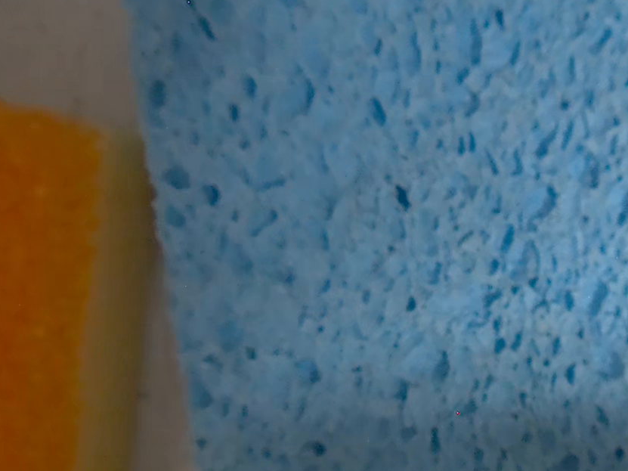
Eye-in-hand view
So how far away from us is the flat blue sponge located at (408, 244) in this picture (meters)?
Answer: Approximately 0.071 m.
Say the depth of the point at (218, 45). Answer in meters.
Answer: Approximately 0.077 m.
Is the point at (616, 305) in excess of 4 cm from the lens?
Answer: yes
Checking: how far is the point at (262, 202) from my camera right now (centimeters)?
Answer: 7.6 cm, roughly.
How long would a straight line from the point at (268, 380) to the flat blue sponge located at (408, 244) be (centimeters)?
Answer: They're about 2.7 cm apart.
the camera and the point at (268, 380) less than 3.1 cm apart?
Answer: no
